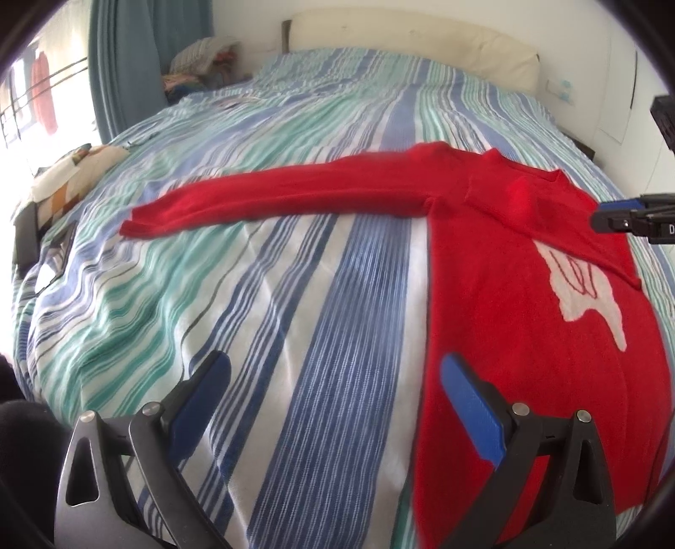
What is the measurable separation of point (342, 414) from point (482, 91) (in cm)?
147.0

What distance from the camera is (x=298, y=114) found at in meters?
0.473

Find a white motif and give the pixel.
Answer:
(587, 288)

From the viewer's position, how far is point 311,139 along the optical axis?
35.5cm

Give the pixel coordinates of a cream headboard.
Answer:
[414, 38]

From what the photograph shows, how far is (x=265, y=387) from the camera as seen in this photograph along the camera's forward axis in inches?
5.02

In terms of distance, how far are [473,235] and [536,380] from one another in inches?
5.35

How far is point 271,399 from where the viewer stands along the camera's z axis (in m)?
0.123

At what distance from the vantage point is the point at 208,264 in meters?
0.185

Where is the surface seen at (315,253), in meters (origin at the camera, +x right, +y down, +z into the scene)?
(-0.014, -0.020, 0.195)

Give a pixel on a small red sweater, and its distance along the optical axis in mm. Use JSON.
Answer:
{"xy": [528, 270], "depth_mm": 177}

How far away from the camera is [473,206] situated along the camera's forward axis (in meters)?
0.234

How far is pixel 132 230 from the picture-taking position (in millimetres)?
219

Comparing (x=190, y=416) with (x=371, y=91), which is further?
(x=371, y=91)

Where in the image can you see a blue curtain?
[122, 63]

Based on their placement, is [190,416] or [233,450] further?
[233,450]

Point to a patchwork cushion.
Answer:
[71,174]

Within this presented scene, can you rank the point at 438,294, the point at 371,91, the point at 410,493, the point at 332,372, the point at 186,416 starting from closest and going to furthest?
the point at 186,416 < the point at 410,493 < the point at 332,372 < the point at 438,294 < the point at 371,91

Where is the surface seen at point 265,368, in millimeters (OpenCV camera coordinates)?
(-38, 49, 135)

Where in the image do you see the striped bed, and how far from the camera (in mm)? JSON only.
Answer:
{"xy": [296, 274], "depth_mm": 181}

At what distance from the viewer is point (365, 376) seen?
133 millimetres

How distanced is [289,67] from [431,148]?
4.601 ft

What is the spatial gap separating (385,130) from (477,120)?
375mm
